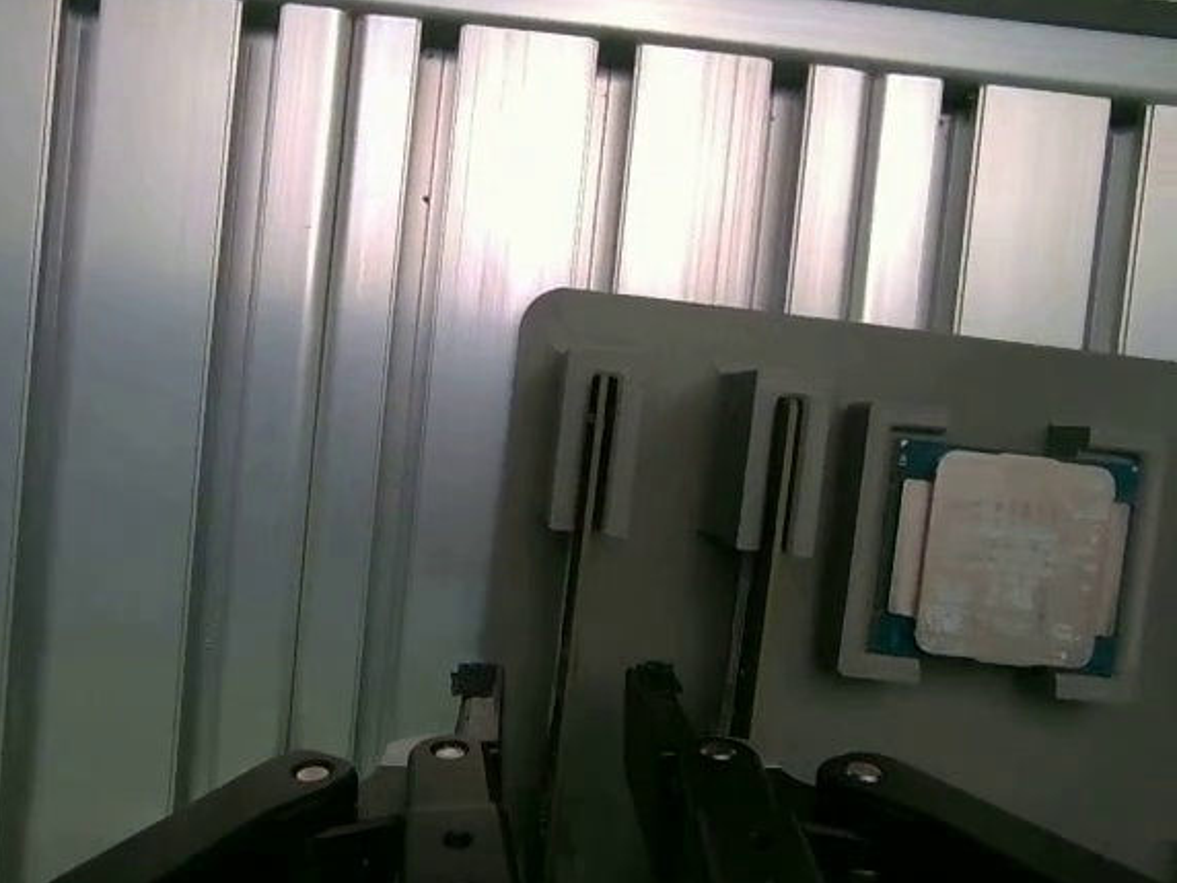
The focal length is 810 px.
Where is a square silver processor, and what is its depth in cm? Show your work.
Pixel: (1019, 575)
Endpoints: (999, 664), (1019, 455)
Span in the image = √((1019 - 999)² + (664 - 455)²) = 210 px
True span ≈ 4.3 cm
Depth = focal length × true span / span in the image = 810 × 4.3 / 210 = 16.6 cm
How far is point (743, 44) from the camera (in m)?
0.180
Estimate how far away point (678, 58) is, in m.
0.180
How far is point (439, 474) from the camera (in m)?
0.180
